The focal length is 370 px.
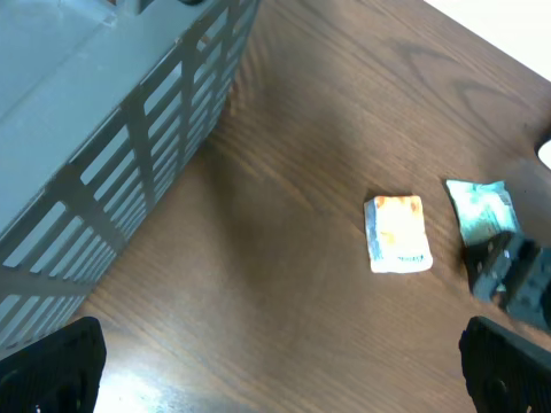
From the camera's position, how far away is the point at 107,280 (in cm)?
32.2

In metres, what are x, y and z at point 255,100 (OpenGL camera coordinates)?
(-0.022, 0.114, -0.403)

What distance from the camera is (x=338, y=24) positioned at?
0.457m

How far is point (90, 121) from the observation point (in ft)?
0.404

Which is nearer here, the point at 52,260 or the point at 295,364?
the point at 52,260

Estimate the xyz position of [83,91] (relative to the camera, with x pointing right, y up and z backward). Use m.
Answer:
(-0.064, 0.038, -0.124)

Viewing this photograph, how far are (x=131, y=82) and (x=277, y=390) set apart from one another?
0.290m

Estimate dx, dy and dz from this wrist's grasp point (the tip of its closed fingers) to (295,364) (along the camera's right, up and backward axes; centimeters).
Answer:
(1.8, -10.9, -24.2)

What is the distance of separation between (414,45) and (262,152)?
10.21 inches

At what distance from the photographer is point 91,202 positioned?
0.164 m

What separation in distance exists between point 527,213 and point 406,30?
27.4cm

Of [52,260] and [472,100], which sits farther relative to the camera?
[472,100]

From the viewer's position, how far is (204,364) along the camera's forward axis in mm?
321

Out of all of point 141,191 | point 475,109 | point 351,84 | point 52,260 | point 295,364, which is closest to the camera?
point 52,260

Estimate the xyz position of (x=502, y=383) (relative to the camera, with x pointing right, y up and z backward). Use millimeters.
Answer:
(48, -37, -77)

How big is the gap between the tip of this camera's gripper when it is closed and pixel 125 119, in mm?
98

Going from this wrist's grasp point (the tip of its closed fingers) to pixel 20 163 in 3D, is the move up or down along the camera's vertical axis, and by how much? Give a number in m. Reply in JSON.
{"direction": "up", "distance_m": 0.047}

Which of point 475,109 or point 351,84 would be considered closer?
point 351,84

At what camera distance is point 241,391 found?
32.1cm

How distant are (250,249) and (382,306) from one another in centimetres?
14.4

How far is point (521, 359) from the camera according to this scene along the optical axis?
0.230 ft

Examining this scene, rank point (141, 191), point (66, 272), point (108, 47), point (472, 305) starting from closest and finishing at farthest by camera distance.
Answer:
point (108, 47), point (66, 272), point (141, 191), point (472, 305)

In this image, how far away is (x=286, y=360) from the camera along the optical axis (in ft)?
1.104

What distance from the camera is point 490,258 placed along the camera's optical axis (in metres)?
0.335

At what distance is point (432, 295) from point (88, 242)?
328 millimetres

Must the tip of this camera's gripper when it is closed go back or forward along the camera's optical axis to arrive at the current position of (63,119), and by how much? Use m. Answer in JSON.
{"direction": "forward", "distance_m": 0.025}

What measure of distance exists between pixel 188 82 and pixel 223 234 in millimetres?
192
